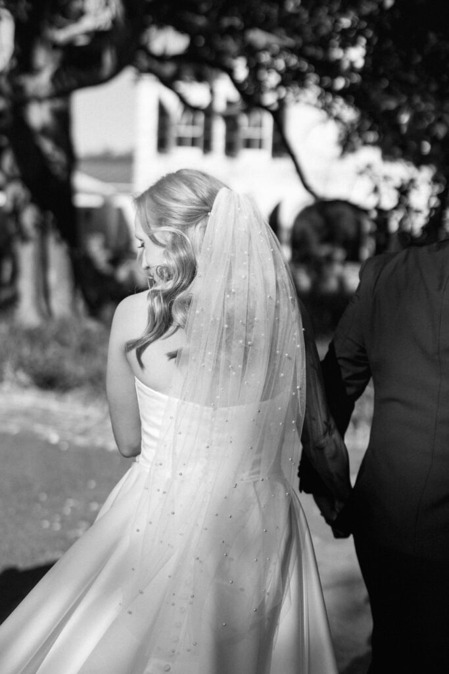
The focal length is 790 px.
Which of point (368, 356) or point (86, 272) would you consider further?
point (86, 272)

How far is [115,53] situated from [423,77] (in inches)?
135

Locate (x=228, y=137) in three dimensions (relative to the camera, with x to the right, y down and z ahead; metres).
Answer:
(0.13, -6.67, 26.62)

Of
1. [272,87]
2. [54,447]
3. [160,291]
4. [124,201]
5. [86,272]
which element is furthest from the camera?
[124,201]

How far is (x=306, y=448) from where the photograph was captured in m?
2.64

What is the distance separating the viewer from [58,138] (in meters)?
11.6

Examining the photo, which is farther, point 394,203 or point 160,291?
point 394,203

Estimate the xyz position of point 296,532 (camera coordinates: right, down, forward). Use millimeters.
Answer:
(236, 637, 2596)

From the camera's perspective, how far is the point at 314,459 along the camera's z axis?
263cm

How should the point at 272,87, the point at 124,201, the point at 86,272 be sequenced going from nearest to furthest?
the point at 272,87 < the point at 86,272 < the point at 124,201

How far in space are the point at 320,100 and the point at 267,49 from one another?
40.5 inches

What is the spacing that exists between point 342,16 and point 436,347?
651 cm

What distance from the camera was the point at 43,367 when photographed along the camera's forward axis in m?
9.05

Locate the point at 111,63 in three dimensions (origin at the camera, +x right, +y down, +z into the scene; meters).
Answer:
(-1.22, -2.94, 8.54)

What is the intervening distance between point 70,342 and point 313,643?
25.9 feet

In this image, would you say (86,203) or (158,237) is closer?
(158,237)

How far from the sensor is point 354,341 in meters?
2.61

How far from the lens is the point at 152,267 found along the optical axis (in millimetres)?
2453

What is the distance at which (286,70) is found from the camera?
9250 millimetres

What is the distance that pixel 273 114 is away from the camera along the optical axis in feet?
31.4

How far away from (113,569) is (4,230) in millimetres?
20670

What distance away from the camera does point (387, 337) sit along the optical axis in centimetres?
246

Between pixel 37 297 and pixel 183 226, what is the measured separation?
9.36 meters
